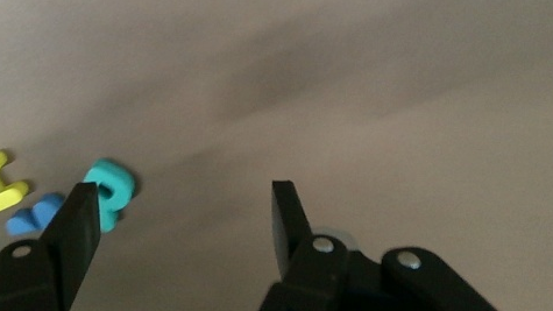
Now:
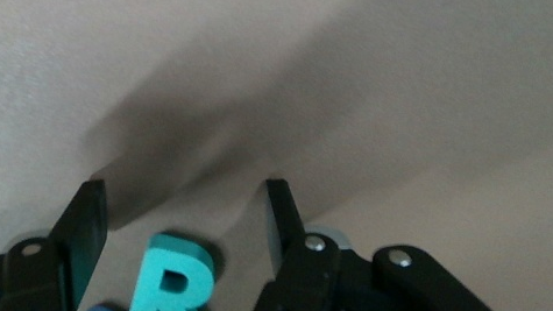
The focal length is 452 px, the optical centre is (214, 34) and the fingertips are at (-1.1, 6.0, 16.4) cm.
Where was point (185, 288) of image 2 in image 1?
[111, 196]
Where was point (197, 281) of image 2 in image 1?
[120, 193]
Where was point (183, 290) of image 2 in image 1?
[109, 197]
